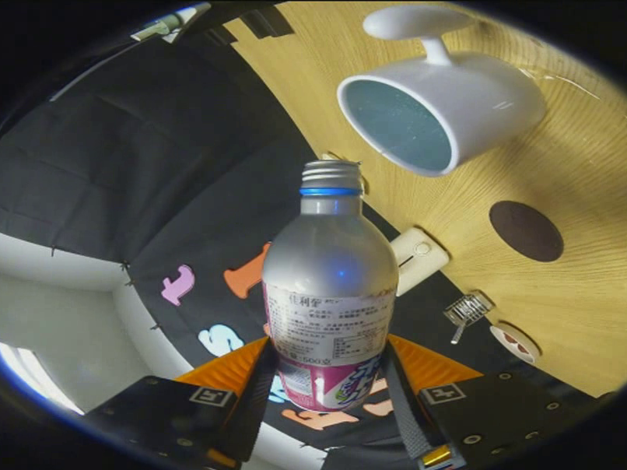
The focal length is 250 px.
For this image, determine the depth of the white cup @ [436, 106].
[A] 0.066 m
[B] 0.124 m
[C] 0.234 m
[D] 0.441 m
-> [A]
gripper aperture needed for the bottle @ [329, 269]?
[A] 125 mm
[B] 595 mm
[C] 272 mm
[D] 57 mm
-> [D]
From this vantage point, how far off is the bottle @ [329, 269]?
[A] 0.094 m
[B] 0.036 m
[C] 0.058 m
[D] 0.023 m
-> [A]
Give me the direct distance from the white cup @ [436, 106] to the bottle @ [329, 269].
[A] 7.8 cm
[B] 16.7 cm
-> [A]
